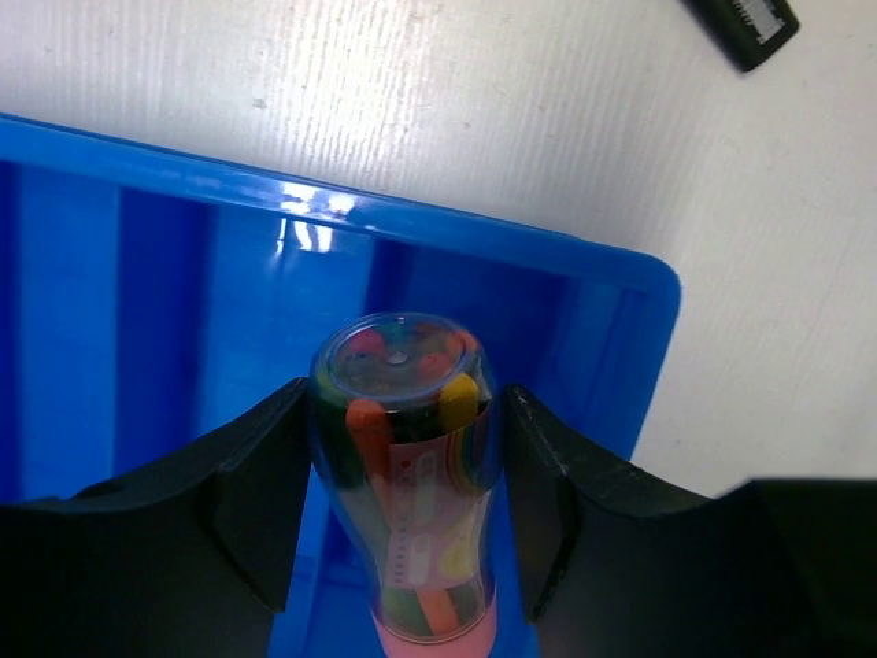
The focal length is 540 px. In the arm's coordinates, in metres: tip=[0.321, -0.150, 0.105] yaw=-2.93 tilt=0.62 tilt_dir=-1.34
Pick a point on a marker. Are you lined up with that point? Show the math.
Marker: at (370, 432)
Where the gripper would land, going straight down: (408, 394)
Error right in the image ≈ -0.006 m
Error up in the image ≈ 0.005 m (measured in the arm's xy plane; from this camera angle, the point appears below the landing spot)
Image right, in the arm's axes = (cos(yaw), sin(yaw)) = (cos(-2.93), sin(-2.93)) = (-0.978, -0.210)
Image up, in the arm's axes = (-sin(yaw), cos(yaw)) = (0.210, -0.978)
Move = error right · image right + error up · image up = -0.006 · (-0.978, -0.210) + 0.005 · (0.210, -0.978) = (0.007, -0.004) m
Target = tip + move = (0.321, -0.150) + (0.007, -0.004) = (0.328, -0.154) m
Length of the move = √(0.007² + (-0.004)²) = 0.008 m
Lined up (within 0.02 m)? 0.008 < 0.02, so yes
